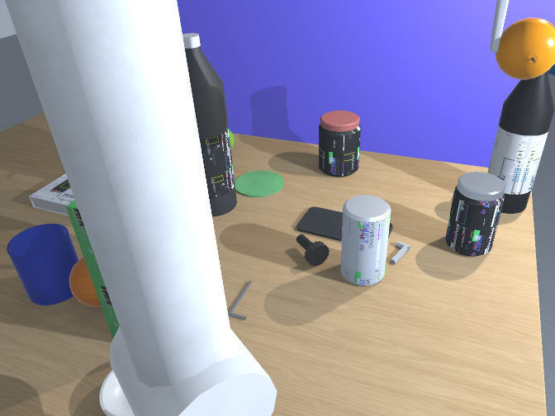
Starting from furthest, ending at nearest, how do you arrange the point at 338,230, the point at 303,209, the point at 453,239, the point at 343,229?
the point at 303,209 → the point at 338,230 → the point at 453,239 → the point at 343,229

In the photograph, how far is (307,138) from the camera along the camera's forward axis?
4.548 ft

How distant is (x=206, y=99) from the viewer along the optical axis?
0.74 m

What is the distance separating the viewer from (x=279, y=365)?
1.890 feet

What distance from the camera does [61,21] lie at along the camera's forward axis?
0.649 ft

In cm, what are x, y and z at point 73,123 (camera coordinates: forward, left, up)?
(22.6, 9.8, 4.1)

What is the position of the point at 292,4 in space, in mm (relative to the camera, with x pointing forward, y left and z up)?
(1196, -39, 522)

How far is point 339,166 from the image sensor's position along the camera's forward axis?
938 millimetres

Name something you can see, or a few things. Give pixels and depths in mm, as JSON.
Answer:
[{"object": "jar", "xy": [339, 143], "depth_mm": 910}, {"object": "hex key", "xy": [400, 252], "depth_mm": 731}, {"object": "coaster", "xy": [258, 183], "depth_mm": 943}]

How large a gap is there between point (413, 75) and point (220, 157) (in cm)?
62.4

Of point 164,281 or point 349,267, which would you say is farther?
point 349,267

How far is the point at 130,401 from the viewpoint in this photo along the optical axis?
369 millimetres

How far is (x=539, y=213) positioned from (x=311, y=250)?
4.961 feet

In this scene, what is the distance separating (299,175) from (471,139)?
0.52 m

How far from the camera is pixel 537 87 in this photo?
2.334ft

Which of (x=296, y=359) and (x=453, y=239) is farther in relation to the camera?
(x=453, y=239)

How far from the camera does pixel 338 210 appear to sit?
0.85 m

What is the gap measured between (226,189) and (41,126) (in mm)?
708
